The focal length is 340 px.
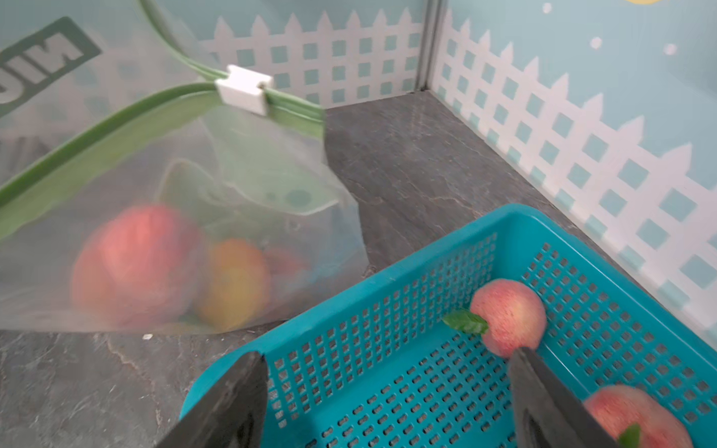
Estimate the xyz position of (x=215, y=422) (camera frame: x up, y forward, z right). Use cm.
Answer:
(-3.6, 7.4, -2.8)

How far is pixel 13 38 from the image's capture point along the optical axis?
0.502 ft

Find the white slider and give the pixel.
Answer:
[245, 88]

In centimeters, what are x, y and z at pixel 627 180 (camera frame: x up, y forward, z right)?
(5.8, 44.4, 37.7)

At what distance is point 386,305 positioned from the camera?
30.8 cm

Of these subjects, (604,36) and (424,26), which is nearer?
(604,36)

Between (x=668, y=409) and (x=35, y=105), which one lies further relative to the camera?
(x=668, y=409)

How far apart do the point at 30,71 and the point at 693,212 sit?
607 mm

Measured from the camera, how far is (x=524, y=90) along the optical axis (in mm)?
550

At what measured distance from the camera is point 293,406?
30.7 cm

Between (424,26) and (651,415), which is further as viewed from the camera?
(424,26)

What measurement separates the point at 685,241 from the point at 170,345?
0.607m

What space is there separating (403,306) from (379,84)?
57.4 centimetres

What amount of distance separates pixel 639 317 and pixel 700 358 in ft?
0.146

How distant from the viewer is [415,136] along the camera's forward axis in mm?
622

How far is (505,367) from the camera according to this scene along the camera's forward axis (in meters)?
0.357

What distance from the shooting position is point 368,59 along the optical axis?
0.706m

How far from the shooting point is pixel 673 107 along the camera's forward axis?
37.1 centimetres
